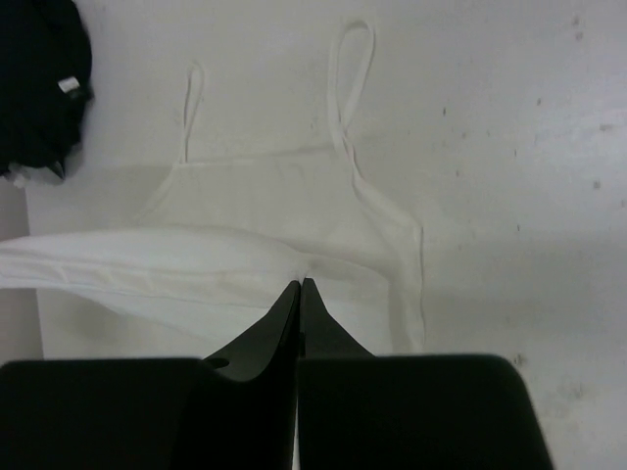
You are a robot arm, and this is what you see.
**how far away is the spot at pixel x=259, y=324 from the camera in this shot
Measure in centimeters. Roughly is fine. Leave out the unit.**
10

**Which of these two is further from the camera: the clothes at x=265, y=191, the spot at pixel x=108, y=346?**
spot at pixel x=108, y=346

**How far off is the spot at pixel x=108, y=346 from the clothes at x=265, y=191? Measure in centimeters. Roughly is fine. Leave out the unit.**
35

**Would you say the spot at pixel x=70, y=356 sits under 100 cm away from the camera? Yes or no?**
Yes.

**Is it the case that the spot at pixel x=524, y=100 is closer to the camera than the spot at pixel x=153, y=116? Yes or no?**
Yes.

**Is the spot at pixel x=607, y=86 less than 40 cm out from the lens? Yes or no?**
Yes.

